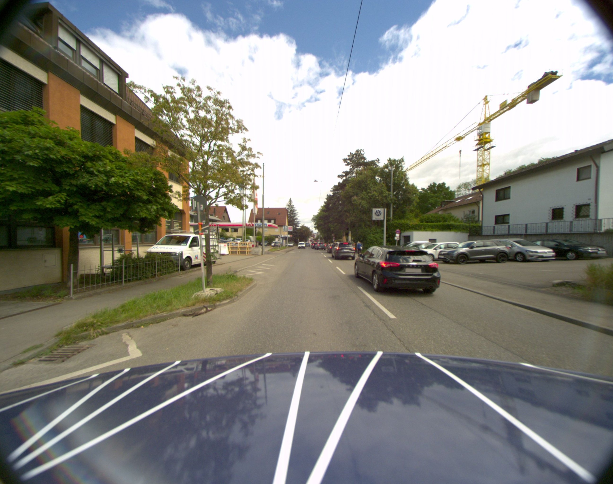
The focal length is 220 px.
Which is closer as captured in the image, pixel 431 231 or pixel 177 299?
pixel 177 299

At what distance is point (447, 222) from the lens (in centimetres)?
3042

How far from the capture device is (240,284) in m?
7.67

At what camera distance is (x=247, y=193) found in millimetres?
7695

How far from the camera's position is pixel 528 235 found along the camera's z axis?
1876 cm

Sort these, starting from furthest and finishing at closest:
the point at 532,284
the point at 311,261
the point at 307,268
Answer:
the point at 311,261 > the point at 307,268 > the point at 532,284

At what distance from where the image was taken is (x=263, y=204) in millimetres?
25796

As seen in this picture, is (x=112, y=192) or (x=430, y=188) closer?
(x=112, y=192)

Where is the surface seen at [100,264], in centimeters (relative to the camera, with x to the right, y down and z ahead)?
(-858, 85, 893)

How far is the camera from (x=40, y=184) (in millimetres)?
4630

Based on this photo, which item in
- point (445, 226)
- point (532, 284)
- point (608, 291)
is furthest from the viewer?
point (445, 226)

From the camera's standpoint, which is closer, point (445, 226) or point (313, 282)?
point (313, 282)

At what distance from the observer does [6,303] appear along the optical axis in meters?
5.52

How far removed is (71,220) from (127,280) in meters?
2.59

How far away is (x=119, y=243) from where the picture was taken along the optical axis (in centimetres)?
993

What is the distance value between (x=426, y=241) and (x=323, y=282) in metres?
21.1

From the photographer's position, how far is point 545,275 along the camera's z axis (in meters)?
9.14

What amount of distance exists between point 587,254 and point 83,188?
2365 cm

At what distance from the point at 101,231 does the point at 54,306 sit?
2.07 m

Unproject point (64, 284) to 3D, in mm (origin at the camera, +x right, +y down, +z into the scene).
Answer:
(-7124, 1173, 6301)

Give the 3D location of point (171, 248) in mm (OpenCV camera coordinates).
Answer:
(-6764, 216, 10678)

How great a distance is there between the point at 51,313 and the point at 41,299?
105cm

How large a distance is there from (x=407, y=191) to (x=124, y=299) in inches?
1212
